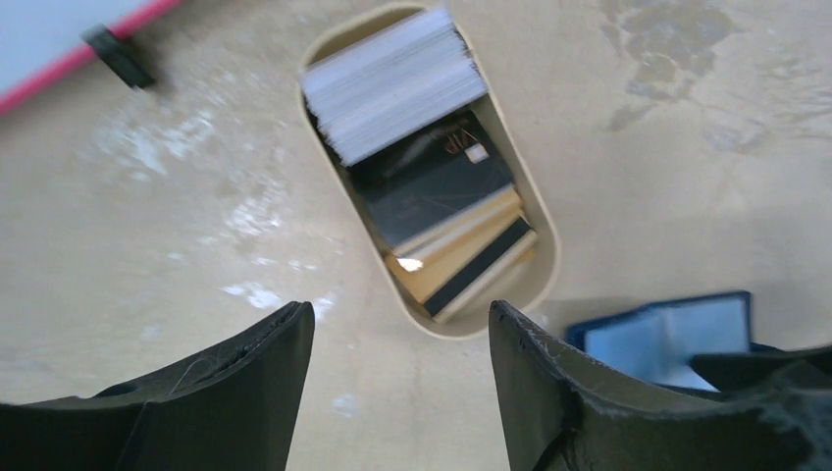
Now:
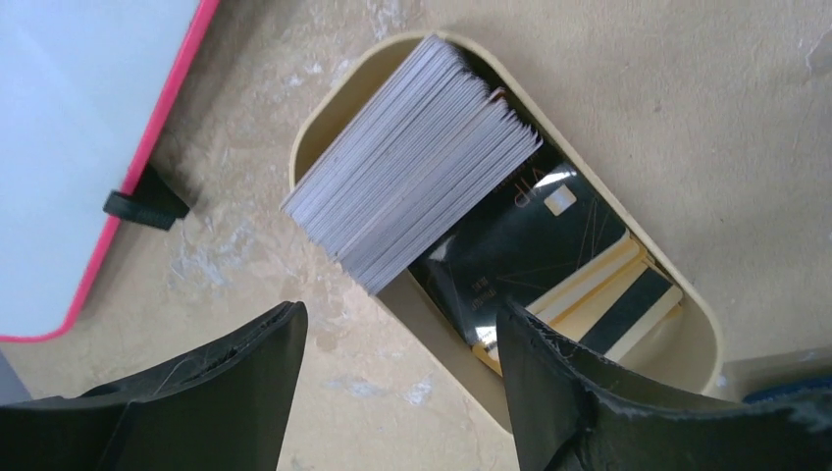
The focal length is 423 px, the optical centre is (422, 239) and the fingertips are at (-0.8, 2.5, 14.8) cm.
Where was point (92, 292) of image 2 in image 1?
out of view
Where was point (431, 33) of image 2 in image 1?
[442, 5]
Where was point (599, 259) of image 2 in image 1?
[492, 200]
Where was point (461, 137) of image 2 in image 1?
[444, 69]
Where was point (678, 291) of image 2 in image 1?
[534, 235]
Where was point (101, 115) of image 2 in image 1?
out of view
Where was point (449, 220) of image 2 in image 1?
[422, 118]
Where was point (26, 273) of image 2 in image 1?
out of view
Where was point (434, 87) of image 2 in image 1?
[439, 35]
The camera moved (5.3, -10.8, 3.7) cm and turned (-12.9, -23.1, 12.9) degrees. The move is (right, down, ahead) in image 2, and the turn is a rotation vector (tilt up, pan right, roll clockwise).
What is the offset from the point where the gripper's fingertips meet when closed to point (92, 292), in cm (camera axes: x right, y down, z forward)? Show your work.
Same point in image 1: out of view, so can't triangulate
Depth ~ 28.2 cm
Right of the camera ~ -22.3 cm
Down from the camera ~ 3.6 cm
Offset = (right, down, depth) - fingertips = (-22.3, 3.6, 28.2) - (-0.8, 2.5, 14.8) = (-21.5, 1.1, 13.4) cm
Would closing now pinch that exact spot? no
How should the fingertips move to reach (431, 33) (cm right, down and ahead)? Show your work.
Same point in image 1: (442, 5)
Lens distortion: small
Corrected for the turn = (442, 5) rotated by (12.9, 23.1, -12.9) degrees = (562, -190)
Shift in y = -190 - 33 = -223 px
Pixels from centre = -190 - 239 = -429 px
Depth = (focal length * move down - pixels from centre * move ahead) / shift = (423 * (-10.8) - (-429) * 3.7) / (-223) = (-4568.4 - (-1587.3)) / (-223) = -2981.1 / (-223) = 13.4 cm
Right of the camera = (x - centre x) * depth / focal length = (431 - 422) * 13.4 / 423 = 0.3 cm
Down from the camera = (y - centre y) * depth / focal length = (33 - 239) * 13.4 / 423 = -6.5 cm
Offset = (right, down, depth) - fingertips = (0.3, -6.5, 13.4) - (-0.8, 2.5, 14.8) = (1.1, -9.0, -1.4) cm
Would closing now pinch that exact spot? no
